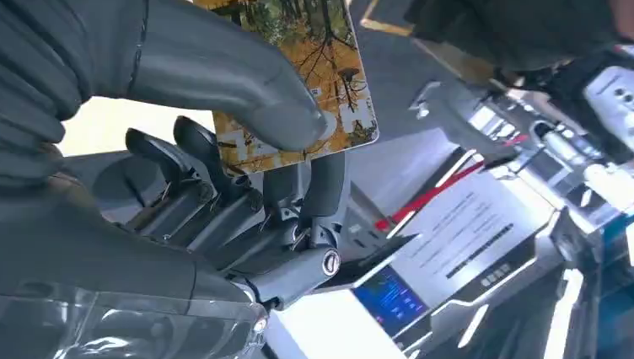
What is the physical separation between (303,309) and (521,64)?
3.141 m

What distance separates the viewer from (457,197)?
23.505 feet

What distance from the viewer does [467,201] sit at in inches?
278.38

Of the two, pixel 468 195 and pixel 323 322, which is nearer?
pixel 323 322

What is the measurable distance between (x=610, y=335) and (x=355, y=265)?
323.5cm

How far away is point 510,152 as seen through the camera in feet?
10.451

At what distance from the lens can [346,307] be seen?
3.804 metres

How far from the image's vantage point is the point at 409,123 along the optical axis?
3.977m

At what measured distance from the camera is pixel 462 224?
7.130 metres

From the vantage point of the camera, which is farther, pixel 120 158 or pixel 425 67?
pixel 425 67

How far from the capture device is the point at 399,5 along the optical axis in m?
2.212

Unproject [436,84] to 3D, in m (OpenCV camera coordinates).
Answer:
(1.177, -0.937, 3.618)

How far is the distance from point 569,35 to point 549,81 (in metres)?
1.334

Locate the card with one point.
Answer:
(290, 54)

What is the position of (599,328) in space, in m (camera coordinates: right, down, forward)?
(2.547, 1.342, 3.273)

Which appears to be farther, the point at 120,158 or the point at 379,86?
the point at 379,86

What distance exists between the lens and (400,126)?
3.869 meters

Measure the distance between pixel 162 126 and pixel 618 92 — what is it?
183.5cm
